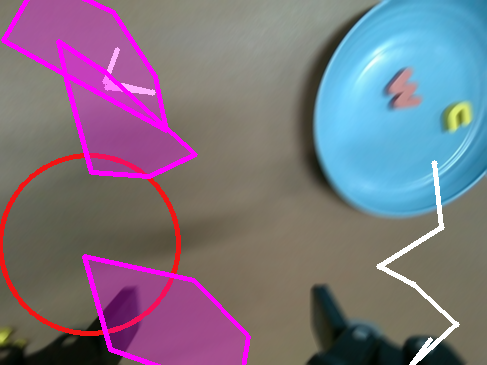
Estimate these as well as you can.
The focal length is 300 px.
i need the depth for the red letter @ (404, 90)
The z-distance from the camera to the red letter @ (404, 90) is 26.0 cm.
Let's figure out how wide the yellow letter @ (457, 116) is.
For the yellow letter @ (457, 116), the width is 2.7 cm.
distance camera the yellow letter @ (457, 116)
The estimated depth of the yellow letter @ (457, 116) from the camera is 28.3 cm.
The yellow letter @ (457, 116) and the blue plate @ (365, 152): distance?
Between the yellow letter @ (457, 116) and the blue plate @ (365, 152), the distance is 9.7 cm.
